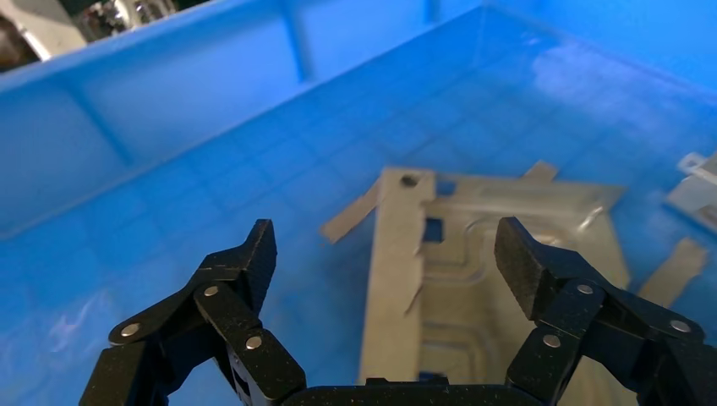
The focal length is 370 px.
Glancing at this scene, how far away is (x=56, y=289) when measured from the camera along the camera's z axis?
0.267 meters

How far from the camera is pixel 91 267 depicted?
27.8 centimetres

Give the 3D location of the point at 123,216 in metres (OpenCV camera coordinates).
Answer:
(-0.199, 0.008, 0.308)

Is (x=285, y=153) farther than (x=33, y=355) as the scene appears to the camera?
Yes

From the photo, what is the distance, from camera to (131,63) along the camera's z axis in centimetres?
29.0

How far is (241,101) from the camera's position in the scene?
364 mm

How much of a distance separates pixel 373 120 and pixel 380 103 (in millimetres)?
28

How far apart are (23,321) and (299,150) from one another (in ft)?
0.787

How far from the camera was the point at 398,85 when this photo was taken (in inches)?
15.86

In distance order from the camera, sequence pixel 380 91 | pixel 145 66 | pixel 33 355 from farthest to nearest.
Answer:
pixel 380 91
pixel 145 66
pixel 33 355

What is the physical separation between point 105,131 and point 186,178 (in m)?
0.073

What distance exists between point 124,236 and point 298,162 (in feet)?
0.506

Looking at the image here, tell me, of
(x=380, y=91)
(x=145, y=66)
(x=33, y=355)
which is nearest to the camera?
(x=33, y=355)

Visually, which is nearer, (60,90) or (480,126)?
(60,90)

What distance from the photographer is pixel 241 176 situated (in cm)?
33.0

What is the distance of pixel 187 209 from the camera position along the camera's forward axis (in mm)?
309

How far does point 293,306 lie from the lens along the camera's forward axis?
0.808 ft

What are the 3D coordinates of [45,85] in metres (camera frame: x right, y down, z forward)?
(-0.228, -0.089, 0.265)

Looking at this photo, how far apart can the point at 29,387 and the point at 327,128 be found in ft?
0.952

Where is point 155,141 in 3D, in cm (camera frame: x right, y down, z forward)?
(-18.7, -6.0, 33.5)

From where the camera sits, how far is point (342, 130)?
360 millimetres

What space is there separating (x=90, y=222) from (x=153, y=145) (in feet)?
0.274

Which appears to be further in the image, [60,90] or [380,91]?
[380,91]
